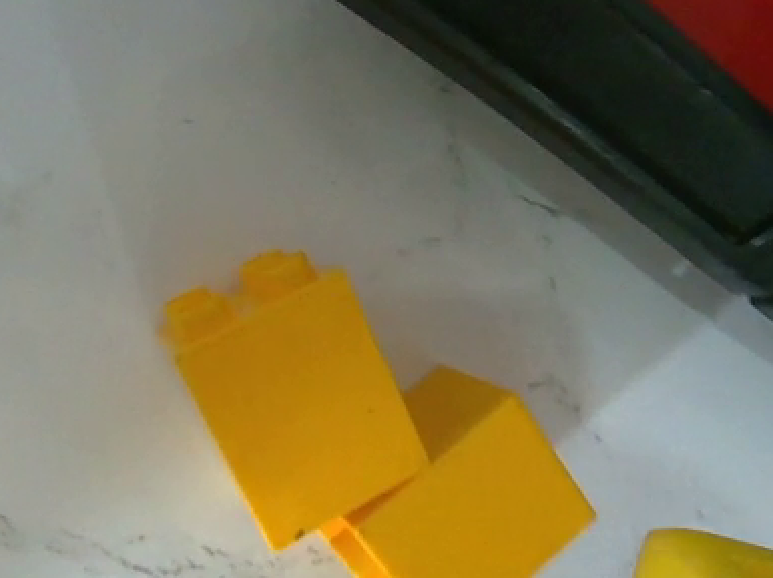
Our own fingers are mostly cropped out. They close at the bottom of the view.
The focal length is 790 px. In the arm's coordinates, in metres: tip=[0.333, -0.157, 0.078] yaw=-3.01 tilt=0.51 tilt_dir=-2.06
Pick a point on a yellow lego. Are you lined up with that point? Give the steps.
Yellow lego: pixel (288, 376)
Going straight down, the gripper lands at: (237, 479)
Error right in the picture ≈ 0.008 m
Error up in the picture ≈ 0.017 m
Picture right, in the arm's axes = (cos(yaw), sin(yaw)) = (cos(-3.01), sin(-3.01)) = (-0.991, -0.131)
Picture up, in the arm's axes = (-sin(yaw), cos(yaw)) = (0.131, -0.991)
Move = error right × picture right + error up × picture up = 0.008 × (-0.991, -0.131) + 0.017 × (0.131, -0.991) = (-0.006, -0.018) m
Goal = tip + move = (0.333, -0.157) + (-0.006, -0.018) = (0.327, -0.175) m
Distance to move = √((-0.006)² + (-0.018)²) = 0.019 m
Lined up (within 0.02 m)? 0.019 < 0.02, so yes
